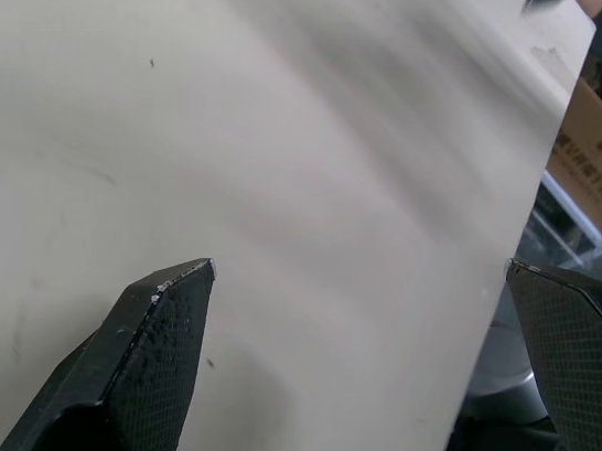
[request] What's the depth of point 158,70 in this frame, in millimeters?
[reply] Around 143 millimeters.
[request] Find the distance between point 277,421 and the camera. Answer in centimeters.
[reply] About 10.7 centimeters from the camera.
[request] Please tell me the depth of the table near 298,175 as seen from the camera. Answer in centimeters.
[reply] Somewhere near 15.2 centimeters.
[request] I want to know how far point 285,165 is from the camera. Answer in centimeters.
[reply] I'd say 15.2 centimeters.
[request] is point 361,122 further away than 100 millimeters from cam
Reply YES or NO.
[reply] YES
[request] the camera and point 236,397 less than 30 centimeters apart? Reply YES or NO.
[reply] YES
